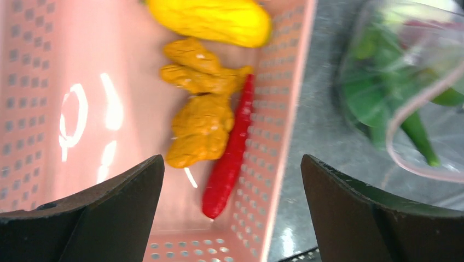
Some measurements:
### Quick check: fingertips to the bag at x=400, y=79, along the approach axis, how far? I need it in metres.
0.127m

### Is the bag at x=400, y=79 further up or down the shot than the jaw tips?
Up

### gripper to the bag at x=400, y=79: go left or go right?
Right

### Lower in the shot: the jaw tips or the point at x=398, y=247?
The point at x=398, y=247

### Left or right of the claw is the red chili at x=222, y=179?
Left

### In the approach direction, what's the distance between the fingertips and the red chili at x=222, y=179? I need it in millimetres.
44mm

